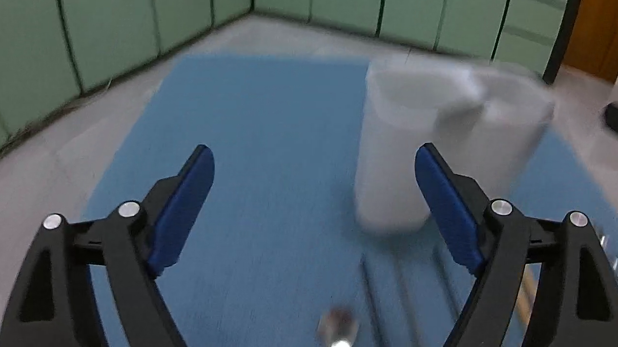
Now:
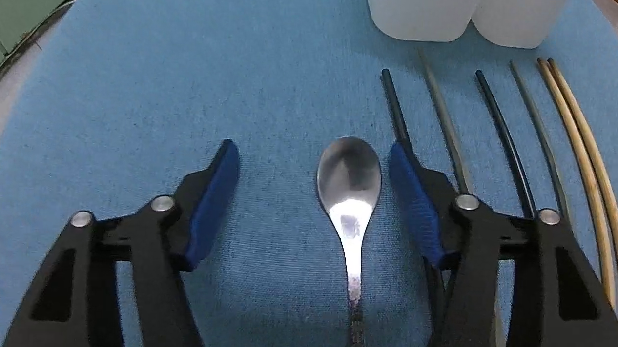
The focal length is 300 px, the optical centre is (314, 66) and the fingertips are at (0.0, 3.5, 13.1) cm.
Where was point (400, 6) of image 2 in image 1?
[376, 209]
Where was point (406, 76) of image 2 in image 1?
[381, 261]
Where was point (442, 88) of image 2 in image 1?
[408, 272]
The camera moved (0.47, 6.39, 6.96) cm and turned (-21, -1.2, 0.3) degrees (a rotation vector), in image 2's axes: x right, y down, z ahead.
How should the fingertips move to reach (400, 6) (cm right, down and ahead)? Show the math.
Match in image 1: (376, 209)
Lens distortion: too large to triangulate
Estimated depth ≈ 15.9 cm
Right of the camera ≈ 4.7 cm
Down from the camera ≈ -3.3 cm
From the fingertips = (right, down, depth) − fingertips = (4.7, -3.3, 15.9) − (0.0, 3.5, 13.1) = (4.7, -6.8, 2.8) cm
Is that point where the fingertips would close? no
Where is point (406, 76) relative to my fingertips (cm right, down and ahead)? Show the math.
Match in image 1: (381, 261)
Lens distortion: too large to triangulate
Estimated depth ≈ 15.4 cm
Right of the camera ≈ 4.9 cm
Down from the camera ≈ 0.5 cm
From the fingertips = (right, down, depth) − fingertips = (4.9, 0.5, 15.4) − (0.0, 3.5, 13.1) = (4.9, -3.0, 2.3) cm
Is that point where the fingertips would close? no
